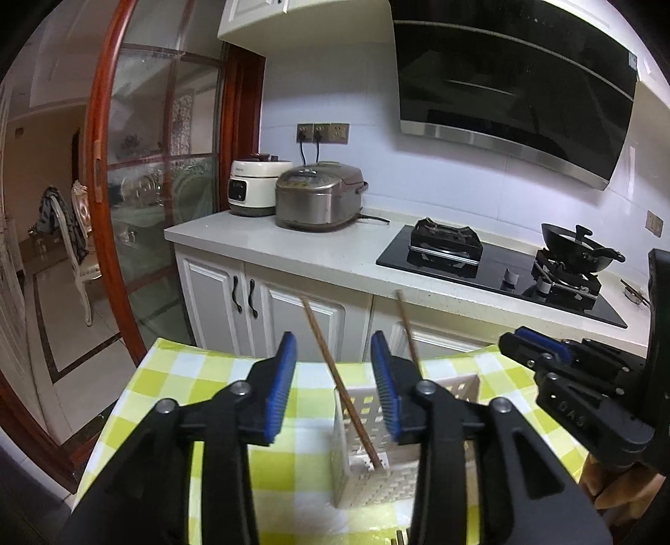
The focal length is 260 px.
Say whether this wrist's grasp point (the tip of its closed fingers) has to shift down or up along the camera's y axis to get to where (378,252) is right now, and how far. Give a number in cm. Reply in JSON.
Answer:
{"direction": "up", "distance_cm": 10.0}

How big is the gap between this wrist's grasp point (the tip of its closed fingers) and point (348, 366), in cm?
32.1

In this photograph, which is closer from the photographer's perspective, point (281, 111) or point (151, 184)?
point (151, 184)

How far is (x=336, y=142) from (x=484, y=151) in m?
0.634

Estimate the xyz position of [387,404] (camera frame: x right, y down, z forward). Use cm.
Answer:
(1.9, 4.7, 8.5)

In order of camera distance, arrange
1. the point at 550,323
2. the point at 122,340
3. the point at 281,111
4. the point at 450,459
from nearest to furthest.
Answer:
the point at 450,459
the point at 550,323
the point at 281,111
the point at 122,340

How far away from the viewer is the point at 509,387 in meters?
0.369

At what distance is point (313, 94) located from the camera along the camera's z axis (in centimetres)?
98.2

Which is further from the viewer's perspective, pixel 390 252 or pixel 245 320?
pixel 245 320

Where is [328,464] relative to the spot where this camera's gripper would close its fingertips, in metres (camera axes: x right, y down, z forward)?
(-0.007, 0.199, 0.130)

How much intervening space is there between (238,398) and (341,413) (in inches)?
5.27

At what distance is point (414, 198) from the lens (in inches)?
39.56

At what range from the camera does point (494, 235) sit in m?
0.904

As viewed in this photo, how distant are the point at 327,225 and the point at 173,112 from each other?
87.4 cm

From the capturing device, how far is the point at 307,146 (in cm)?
109.5

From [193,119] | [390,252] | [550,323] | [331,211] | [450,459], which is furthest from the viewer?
[193,119]

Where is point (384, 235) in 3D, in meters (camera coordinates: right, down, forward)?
(0.166, -0.134, 0.836)

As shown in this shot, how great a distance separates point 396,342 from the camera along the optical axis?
60.7cm

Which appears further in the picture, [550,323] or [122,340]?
[122,340]

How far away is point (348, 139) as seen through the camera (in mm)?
1015

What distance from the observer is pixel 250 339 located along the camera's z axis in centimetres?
84.5

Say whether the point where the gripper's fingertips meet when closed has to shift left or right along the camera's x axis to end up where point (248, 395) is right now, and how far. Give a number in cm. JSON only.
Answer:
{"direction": "left", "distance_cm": 2.8}

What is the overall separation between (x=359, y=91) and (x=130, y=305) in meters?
1.327

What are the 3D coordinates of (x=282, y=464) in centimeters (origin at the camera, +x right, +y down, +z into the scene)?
(-6.5, 23.2, 25.4)

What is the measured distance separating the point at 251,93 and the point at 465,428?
4.808 ft

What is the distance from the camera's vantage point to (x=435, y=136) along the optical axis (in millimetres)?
809

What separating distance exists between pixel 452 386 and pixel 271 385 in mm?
209
